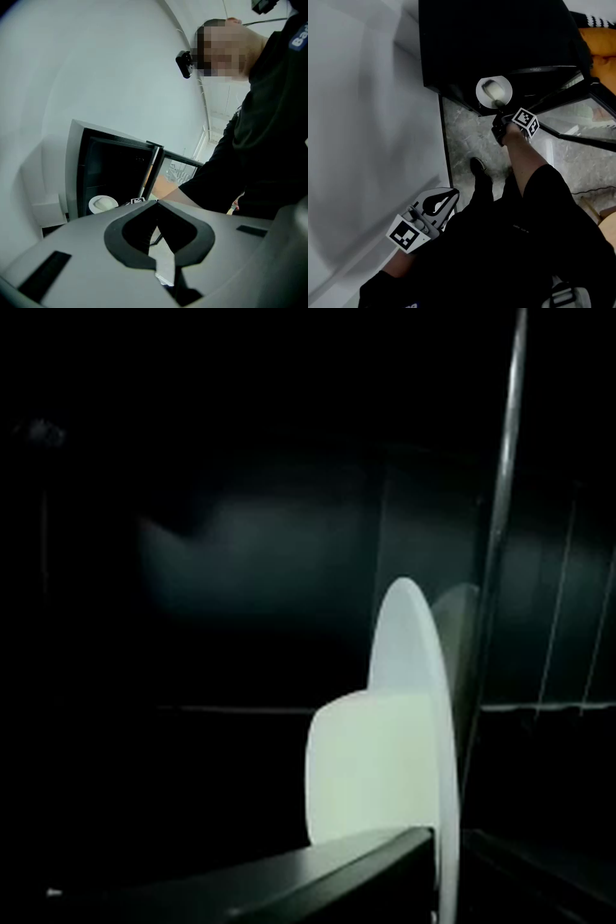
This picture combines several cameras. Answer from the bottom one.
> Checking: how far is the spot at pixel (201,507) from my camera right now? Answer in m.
I'd say 0.358 m.
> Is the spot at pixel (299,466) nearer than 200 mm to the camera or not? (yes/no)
no
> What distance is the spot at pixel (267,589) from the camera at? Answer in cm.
I'd estimate 36.9 cm.
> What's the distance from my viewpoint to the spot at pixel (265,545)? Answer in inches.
I'd estimate 14.2 in.
